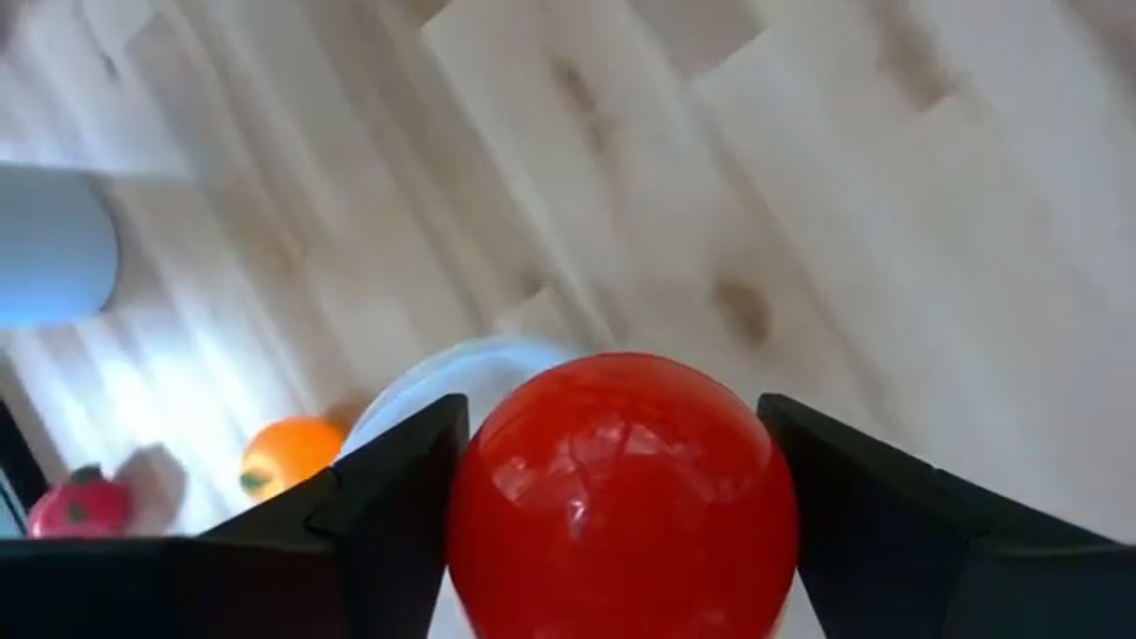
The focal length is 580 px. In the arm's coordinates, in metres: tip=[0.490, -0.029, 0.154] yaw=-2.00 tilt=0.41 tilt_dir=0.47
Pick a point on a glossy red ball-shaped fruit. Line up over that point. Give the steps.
Glossy red ball-shaped fruit: pixel (620, 489)
Going straight down, the gripper lands at: (625, 426)
Offset right in the image ~ 0.008 m
Offset up in the image ~ 0.002 m
Image right, in the arm's axes = (cos(yaw), sin(yaw)) = (cos(-2.00), sin(-2.00)) = (-0.416, -0.909)
Image up, in the arm's axes = (-sin(yaw), cos(yaw)) = (0.909, -0.416)
Move = offset right * image right + offset up * image up = 0.008 * (-0.416, -0.909) + 0.002 * (0.909, -0.416) = (-0.002, -0.008) m
Goal = tip + move = (0.490, -0.029) + (-0.002, -0.008) = (0.488, -0.037) m
Distance to move = sqrt((-0.002)**2 + (-0.008)**2) = 0.008 m
Already lined up (within 0.02 m)? 0.008 < 0.02, so yes
